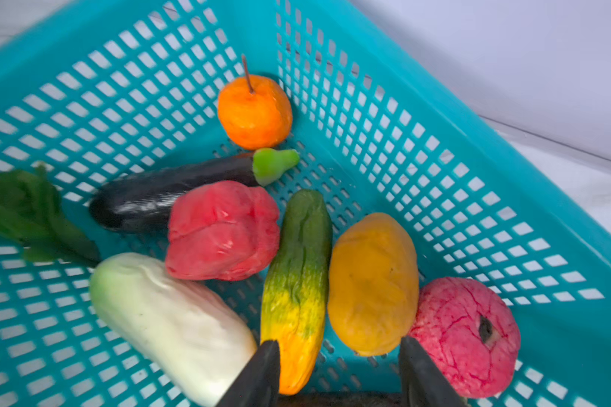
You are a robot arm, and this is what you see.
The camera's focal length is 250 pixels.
Operator: In a mirrored copy of this image, which would be further right, the pink fruit at (464,337) or the white radish?
Robot: the white radish
Operator: Which vertical edge of the frame is not the closest one to the dark eggplant, right or left?
Robot: right
Operator: A tight bounding box around the pink fruit at (464,337) must grow to also include the dark eggplant. Which side edge has to be pushed outward, the left or right one?
Robot: left
Operator: Seen from the reverse side of a transparent slide of this photo, which side of the red pepper at (223,231) is the yellow-orange mango on: right or left?
Robot: left
Operator: Judging by the camera image, is 'the gripper is not to the left of the white radish' true or false?
Robot: true
